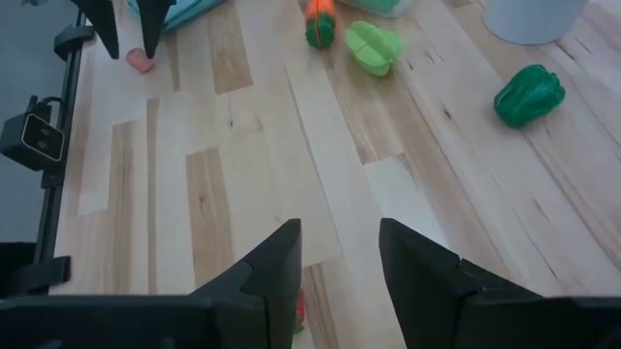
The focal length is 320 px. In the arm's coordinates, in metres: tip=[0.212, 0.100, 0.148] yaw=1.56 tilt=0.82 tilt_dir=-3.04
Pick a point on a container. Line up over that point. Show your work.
Container: at (529, 22)
Spot straight below the gripper: (350, 289)
Error right in the image ≈ 0.203 m
Error up in the image ≈ 0.264 m
Image right, in the arm's axes = (cos(yaw), sin(yaw)) = (cos(1.56), sin(1.56)) = (0.011, 1.000)
Image up, in the arm's axes = (-sin(yaw), cos(yaw)) = (-1.000, 0.011)
Move = error right * image right + error up * image up = 0.203 * (0.011, 1.000) + 0.264 * (-1.000, 0.011) = (-0.262, 0.206) m
New position = tip + move = (0.212, 0.100) + (-0.262, 0.206) = (-0.050, 0.306) m
Length of the move = sqrt((-0.262)^2 + 0.206^2) = 0.333 m
Already lined up (within 0.02 m)? 0.333 >= 0.02, so no
